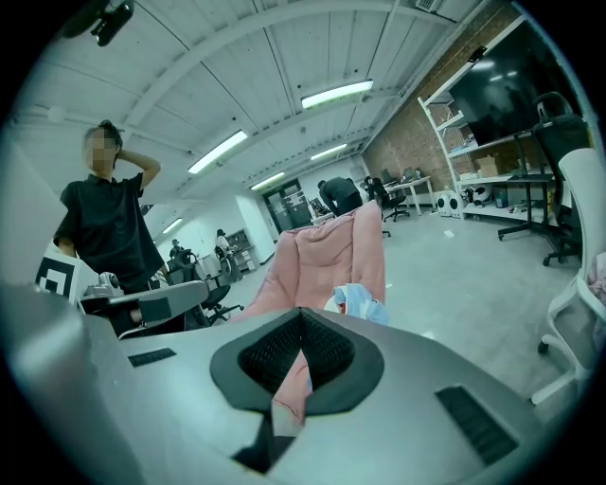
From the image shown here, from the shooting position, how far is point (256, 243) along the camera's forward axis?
4.140m

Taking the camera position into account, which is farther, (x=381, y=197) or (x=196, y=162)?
(x=381, y=197)

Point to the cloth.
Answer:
(358, 301)

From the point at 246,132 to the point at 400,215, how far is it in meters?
4.025

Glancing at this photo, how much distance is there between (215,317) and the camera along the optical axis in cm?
165.3

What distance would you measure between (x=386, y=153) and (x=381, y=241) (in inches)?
183.97

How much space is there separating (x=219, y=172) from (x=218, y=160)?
75.4 centimetres

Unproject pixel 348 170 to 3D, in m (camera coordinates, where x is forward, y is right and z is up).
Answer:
(4.677, 1.614, 2.455)

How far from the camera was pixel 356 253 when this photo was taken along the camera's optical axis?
51.9 centimetres

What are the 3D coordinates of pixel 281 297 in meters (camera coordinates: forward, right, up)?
(0.715, -0.114, -0.308)

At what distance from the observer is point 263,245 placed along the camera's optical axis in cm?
443.8

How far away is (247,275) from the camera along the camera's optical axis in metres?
3.688

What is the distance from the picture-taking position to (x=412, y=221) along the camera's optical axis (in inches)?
100.96

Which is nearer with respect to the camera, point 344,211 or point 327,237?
point 327,237

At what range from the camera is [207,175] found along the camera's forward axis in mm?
2863

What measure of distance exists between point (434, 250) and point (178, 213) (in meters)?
6.280

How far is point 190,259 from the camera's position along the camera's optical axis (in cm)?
111.2

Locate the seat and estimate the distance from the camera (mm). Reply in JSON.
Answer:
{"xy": [322, 257], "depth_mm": 702}

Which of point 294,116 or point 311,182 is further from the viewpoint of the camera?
point 311,182
